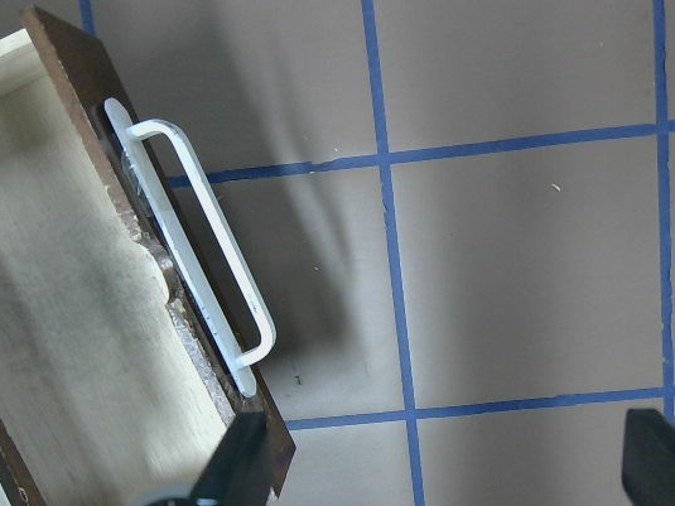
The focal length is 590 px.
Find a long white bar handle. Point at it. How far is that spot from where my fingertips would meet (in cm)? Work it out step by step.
Where the fingertips would meet: at (444, 423), depth ≈ 15.9 cm
Long white bar handle: at (133, 134), depth ≈ 35.7 cm
Ahead = object depth - fingertip depth = 35.7 - 15.9 = 19.8 cm
Right of the fingertips ≈ -17.5 cm
Down from the fingertips ≈ -12.7 cm
Distance = √(ahead² + right² + down²) = √(19.8² + (-17.5)² + (-12.7)²) = 29.3 cm
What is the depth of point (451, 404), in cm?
54.9
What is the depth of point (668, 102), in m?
0.495
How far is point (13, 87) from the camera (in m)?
0.420
